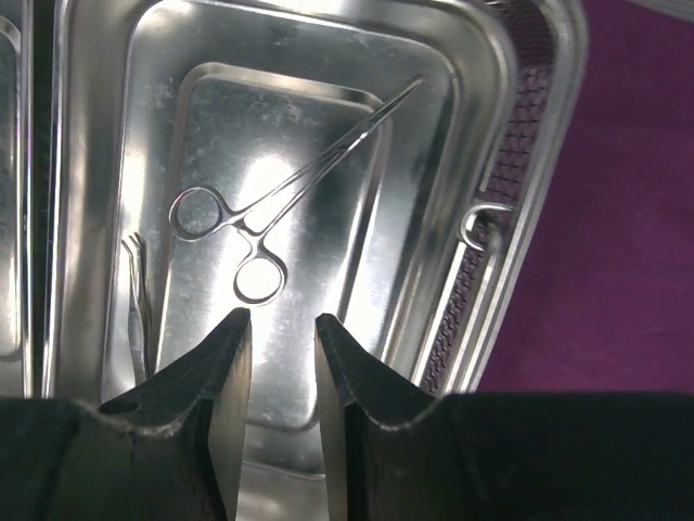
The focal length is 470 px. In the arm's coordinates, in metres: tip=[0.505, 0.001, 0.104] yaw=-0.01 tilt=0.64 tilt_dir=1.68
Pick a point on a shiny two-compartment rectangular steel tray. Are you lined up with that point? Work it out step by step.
Shiny two-compartment rectangular steel tray: at (210, 89)
Going straight down, the gripper lands at: (297, 264)
Gap right in the picture ≈ -0.039 m
Gap up in the picture ≈ 0.081 m
Picture right, in the arm's axes = (cos(yaw), sin(yaw)) = (cos(-0.01), sin(-0.01)) = (1.000, -0.010)
Picture up, in the arm's axes = (-sin(yaw), cos(yaw)) = (0.010, 1.000)
Move = gap right × picture right + gap up × picture up = -0.039 × (1.000, -0.010) + 0.081 × (0.010, 1.000) = (-0.038, 0.081) m
Goal = tip + move = (0.505, 0.001) + (-0.038, 0.081) = (0.467, 0.082) m
Distance to move = √((-0.038)² + 0.081²) = 0.089 m
Lined up (within 0.02 m)? 0.089 ≥ 0.02, so no
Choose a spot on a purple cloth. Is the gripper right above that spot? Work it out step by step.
Purple cloth: at (632, 312)
Going straight down, the gripper lands at: (297, 264)
Gap right in the picture ≈ 0.159 m
Gap up in the picture ≈ -0.019 m
Picture right, in the arm's axes = (cos(yaw), sin(yaw)) = (cos(-0.01), sin(-0.01)) = (1.000, -0.010)
Picture up, in the arm's axes = (-sin(yaw), cos(yaw)) = (0.010, 1.000)
Move = gap right × picture right + gap up × picture up = 0.159 × (1.000, -0.010) + (-0.019) × (0.010, 1.000) = (0.159, -0.021) m
Goal = tip + move = (0.505, 0.001) + (0.159, -0.021) = (0.664, -0.020) m
Distance to move = √(0.159² + (-0.021)²) = 0.160 m
Lined up (within 0.02 m)? 0.160 ≥ 0.02, so no
